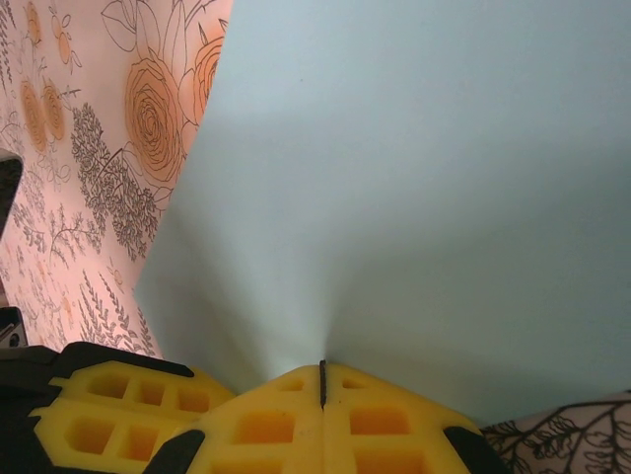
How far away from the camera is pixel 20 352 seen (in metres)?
0.11

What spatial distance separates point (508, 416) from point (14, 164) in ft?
0.39

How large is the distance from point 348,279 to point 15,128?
28.2 centimetres

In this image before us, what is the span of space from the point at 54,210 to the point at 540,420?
26.7cm

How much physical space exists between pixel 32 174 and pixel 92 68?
0.15 metres

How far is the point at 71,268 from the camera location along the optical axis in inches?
9.41

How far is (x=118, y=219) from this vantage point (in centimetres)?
16.5

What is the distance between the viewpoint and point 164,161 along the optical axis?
0.412 feet

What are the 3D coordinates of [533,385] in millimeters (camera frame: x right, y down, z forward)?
(34, 24, 61)

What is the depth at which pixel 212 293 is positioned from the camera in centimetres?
12.4

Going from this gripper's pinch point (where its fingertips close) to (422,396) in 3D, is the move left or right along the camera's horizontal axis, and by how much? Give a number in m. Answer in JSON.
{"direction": "right", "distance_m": 0.019}

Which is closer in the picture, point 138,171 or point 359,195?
point 359,195

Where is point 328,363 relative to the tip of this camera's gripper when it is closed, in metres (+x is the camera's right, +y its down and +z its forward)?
(0.001, -0.006, -0.003)

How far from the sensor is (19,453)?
0.08 m

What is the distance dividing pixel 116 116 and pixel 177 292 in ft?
0.23

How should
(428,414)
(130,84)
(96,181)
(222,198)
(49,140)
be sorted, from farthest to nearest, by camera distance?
(49,140) > (96,181) > (130,84) > (222,198) > (428,414)

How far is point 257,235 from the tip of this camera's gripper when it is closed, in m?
0.04

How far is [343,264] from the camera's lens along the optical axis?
0.269 ft

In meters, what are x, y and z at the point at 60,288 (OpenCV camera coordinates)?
(-0.186, 0.038, 0.274)

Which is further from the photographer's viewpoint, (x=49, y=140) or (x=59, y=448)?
(x=49, y=140)

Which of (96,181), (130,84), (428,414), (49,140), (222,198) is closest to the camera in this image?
(428,414)

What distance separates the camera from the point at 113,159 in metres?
0.15

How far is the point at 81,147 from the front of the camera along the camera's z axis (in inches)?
6.95

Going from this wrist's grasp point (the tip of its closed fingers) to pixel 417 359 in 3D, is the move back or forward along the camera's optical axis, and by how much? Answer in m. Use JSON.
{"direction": "back", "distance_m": 0.018}

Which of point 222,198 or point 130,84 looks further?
point 130,84

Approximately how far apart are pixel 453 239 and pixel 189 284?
9.8 cm

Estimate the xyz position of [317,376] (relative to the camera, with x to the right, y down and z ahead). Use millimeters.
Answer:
(0, 30, 82)
